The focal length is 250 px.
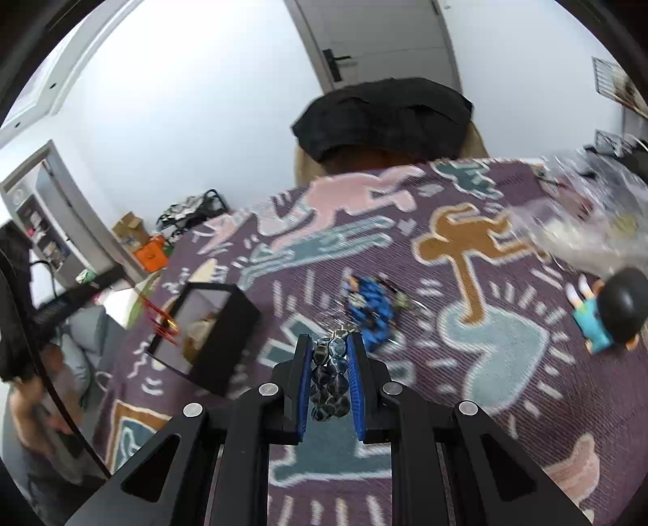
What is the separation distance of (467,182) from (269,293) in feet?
1.172

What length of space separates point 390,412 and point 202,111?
1947mm

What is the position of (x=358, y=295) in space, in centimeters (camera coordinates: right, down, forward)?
(3.0, 1.7, 24.2)

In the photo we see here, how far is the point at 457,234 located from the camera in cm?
28.6

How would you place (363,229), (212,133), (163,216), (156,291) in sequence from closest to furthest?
(363,229), (156,291), (212,133), (163,216)

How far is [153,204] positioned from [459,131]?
2417mm

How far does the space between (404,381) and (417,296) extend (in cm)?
9.3

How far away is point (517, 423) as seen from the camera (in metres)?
0.130

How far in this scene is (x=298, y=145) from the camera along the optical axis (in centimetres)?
60.3

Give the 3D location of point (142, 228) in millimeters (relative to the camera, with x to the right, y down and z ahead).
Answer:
(-1905, -518, 2012)

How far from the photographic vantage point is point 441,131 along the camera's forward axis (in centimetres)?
48.3

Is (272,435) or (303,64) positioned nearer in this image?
(272,435)

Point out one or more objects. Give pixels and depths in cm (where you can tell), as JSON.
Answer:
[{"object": "clear plastic bag", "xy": [590, 219]}, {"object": "grey-blue glass bead bracelet", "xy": [330, 380]}, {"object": "red bracelet", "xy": [162, 319]}, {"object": "box", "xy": [226, 336], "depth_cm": 24.8}]

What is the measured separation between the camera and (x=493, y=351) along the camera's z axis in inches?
7.11

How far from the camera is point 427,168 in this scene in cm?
38.3

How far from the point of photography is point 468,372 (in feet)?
0.586

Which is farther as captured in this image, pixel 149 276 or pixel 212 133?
pixel 149 276

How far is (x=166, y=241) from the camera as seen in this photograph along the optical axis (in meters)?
1.966
